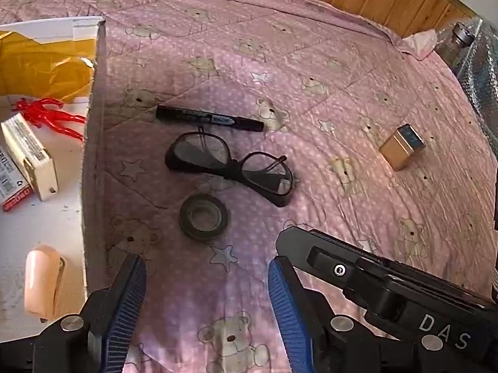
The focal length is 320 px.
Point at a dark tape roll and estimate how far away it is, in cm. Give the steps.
Position in the image: (203, 218)
Edges: (181, 206), (225, 230)
Apparent span = √((225 - 181)² + (230 - 206)²) = 50 px
True span ≈ 4.8 cm
Depth = focal length · true span / apparent span = 320 · 4.8 / 50 = 30.7 cm
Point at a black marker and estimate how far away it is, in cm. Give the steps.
Position in the image: (209, 119)
Edges: (155, 112), (265, 126)
Apparent span = √((265 - 155)² + (126 - 112)²) = 111 px
True span ≈ 13.6 cm
Depth = focal length · true span / apparent span = 320 · 13.6 / 111 = 39.2 cm
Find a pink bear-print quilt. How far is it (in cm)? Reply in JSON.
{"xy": [310, 47], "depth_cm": 56.1}
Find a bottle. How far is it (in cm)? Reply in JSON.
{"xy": [457, 45], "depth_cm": 59.7}
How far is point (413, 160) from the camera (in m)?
0.44
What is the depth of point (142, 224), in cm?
29.5
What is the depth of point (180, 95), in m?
0.41
